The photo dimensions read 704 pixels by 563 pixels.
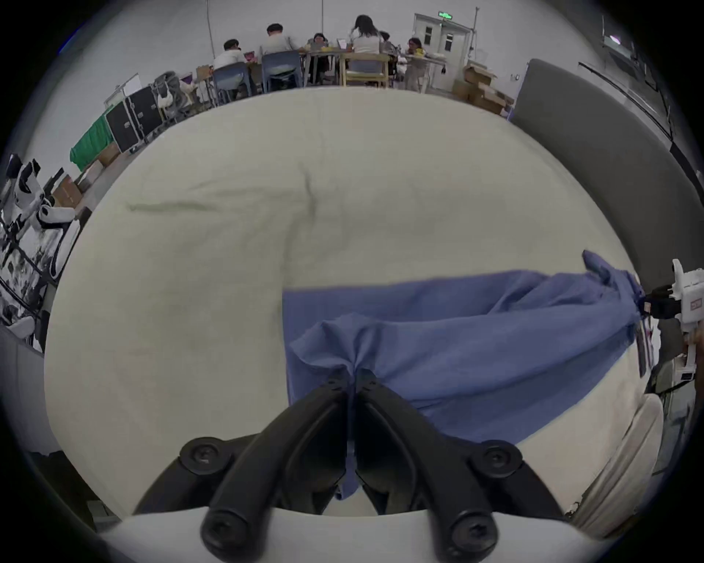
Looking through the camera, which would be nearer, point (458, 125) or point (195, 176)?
point (195, 176)

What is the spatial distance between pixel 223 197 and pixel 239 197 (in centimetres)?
3.1

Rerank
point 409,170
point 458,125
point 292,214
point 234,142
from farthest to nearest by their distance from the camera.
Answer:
1. point 458,125
2. point 234,142
3. point 409,170
4. point 292,214

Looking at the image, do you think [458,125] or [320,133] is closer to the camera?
[320,133]

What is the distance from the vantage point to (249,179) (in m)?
0.283

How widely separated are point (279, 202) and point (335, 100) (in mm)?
585

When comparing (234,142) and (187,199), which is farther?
(234,142)

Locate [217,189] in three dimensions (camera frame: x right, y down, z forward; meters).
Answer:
(-0.220, -0.153, 0.274)

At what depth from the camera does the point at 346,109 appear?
18.36 inches

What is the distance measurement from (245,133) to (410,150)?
0.402 m

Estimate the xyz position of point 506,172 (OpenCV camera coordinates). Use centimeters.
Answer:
(35.4, -25.4, 34.6)

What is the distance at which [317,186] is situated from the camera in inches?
10.68

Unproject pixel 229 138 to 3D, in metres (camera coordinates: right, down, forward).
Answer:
(-0.315, -0.372, 0.389)

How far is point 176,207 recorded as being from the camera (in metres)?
0.257

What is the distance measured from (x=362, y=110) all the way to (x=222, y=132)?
0.411 m

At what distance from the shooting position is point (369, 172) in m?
0.292

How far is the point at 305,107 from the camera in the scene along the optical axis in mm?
490

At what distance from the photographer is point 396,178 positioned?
0.946 ft

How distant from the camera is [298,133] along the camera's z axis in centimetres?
37.0

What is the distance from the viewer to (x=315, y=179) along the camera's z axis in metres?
0.279

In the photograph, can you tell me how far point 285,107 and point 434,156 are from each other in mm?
531

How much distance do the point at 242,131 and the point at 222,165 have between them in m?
0.203

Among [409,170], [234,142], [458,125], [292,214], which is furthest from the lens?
[458,125]
